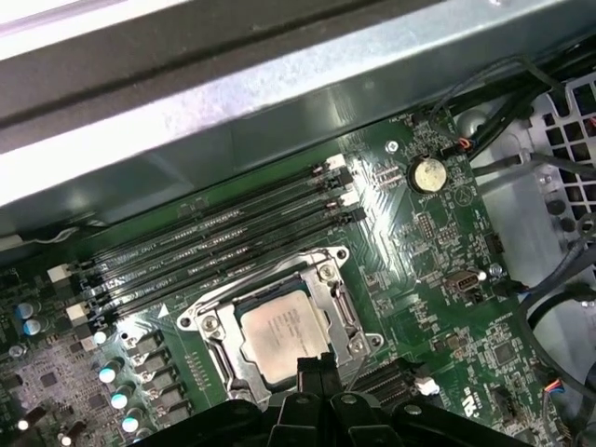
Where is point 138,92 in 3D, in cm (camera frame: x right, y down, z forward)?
(-2.3, -2.0, 5.5)

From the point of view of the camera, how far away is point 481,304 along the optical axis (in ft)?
0.749

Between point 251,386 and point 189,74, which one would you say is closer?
point 189,74

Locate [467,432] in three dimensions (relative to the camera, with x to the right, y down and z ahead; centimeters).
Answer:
(4.2, 5.1, 9.0)

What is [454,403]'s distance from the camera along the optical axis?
0.226 m

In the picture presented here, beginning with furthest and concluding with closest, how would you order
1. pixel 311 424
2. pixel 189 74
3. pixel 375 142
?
pixel 375 142 > pixel 311 424 > pixel 189 74

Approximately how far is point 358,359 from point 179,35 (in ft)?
0.645

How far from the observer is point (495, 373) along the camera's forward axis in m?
0.231

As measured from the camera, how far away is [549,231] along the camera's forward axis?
9.88 inches

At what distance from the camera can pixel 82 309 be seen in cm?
17.5

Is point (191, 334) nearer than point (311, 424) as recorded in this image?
No

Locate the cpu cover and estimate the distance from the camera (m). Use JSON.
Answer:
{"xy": [331, 277], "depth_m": 0.207}

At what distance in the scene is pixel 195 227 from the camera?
0.199 m

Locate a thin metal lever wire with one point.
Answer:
(356,374)

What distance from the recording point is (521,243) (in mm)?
248

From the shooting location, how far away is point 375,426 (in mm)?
91

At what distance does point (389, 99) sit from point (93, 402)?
8.43 inches

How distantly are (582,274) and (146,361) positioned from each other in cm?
28.4

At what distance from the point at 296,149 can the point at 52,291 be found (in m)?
0.148
